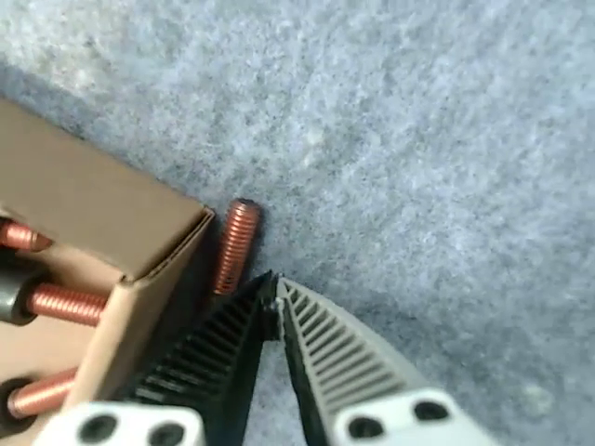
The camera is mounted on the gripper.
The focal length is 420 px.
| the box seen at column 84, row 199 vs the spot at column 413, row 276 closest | The box seen at column 84, row 199 |
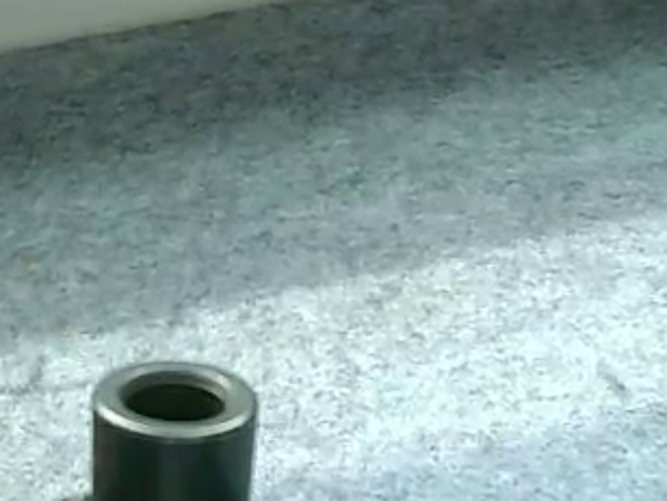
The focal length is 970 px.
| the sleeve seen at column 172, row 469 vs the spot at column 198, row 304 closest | The sleeve seen at column 172, row 469 |
